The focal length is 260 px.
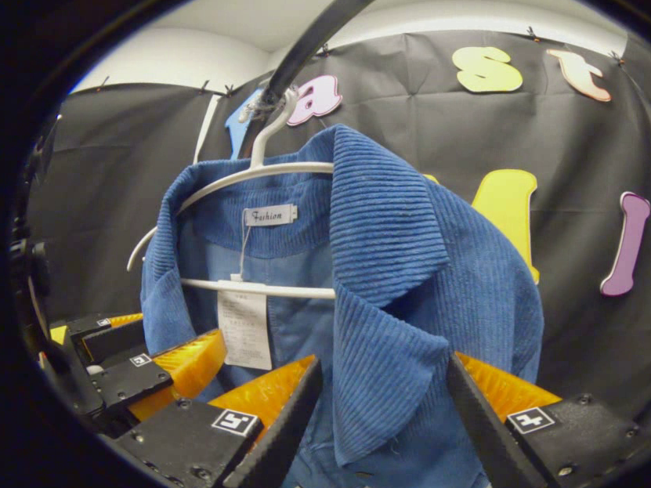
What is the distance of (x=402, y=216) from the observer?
0.11 metres

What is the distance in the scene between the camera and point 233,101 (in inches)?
36.32

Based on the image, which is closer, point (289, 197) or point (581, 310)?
point (289, 197)

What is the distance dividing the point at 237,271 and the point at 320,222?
3.26 inches

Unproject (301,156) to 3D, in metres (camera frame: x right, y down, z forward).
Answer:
(-0.019, -0.068, 0.162)

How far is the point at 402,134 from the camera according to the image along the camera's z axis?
1.845ft

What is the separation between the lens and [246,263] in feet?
0.62

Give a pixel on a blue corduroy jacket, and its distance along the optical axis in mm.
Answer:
(381, 301), 107 mm

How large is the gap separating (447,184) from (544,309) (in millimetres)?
390

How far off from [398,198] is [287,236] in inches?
3.51

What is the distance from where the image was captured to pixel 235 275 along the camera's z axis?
191mm

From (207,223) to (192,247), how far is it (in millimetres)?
29

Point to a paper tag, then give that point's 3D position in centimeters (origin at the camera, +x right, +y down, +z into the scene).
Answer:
(245,329), at (-6.8, 7.5, 18.5)

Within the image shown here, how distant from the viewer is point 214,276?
0.654 feet

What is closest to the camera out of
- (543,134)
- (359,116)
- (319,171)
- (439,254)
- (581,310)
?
(439,254)

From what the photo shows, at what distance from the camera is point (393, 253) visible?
11.1cm

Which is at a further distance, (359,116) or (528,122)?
(359,116)

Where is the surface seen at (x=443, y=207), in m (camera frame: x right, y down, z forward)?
(0.061, -0.023, 0.118)

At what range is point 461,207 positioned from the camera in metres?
0.12
